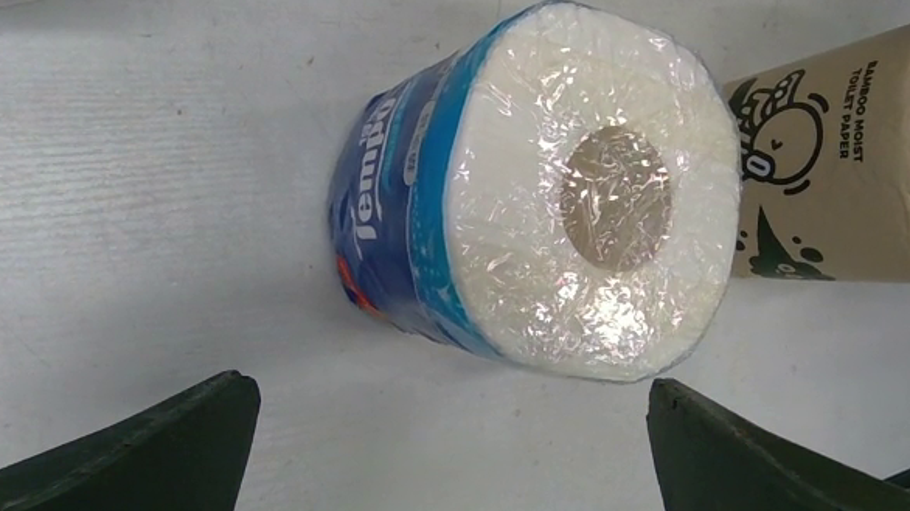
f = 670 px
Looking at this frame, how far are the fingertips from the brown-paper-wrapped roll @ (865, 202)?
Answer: 7.6 inches
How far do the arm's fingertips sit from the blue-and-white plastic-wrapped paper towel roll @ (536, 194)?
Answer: 2.3 inches
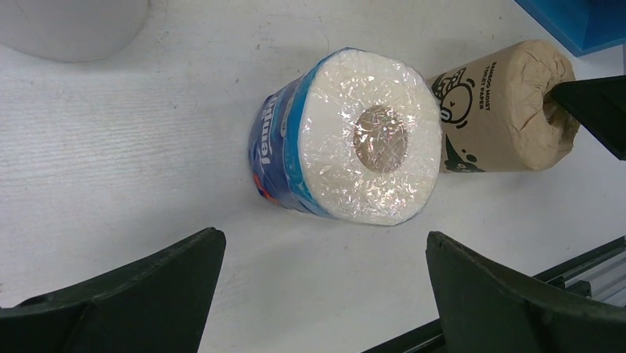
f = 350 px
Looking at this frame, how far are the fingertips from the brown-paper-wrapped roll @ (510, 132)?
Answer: 7.6 inches
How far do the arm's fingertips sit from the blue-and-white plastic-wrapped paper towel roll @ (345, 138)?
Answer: 2.7 inches
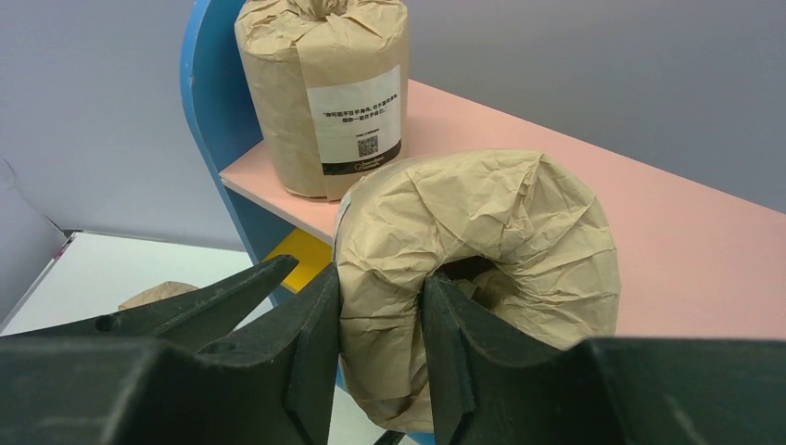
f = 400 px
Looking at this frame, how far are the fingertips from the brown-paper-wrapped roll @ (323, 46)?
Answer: 5.1 inches
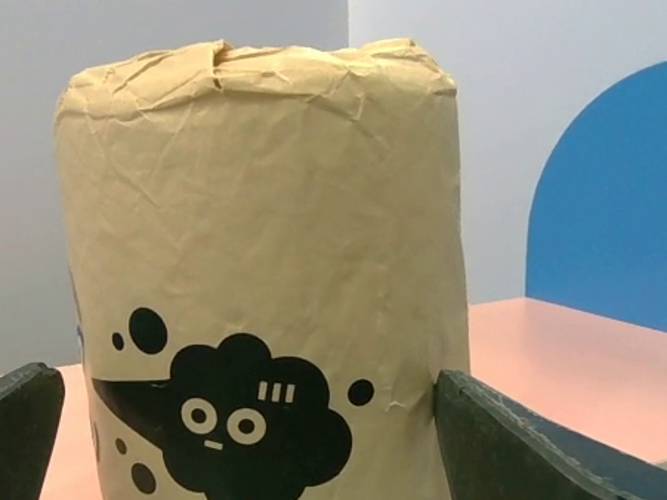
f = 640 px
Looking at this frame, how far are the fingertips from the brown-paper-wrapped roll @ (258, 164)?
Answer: 2.2 inches
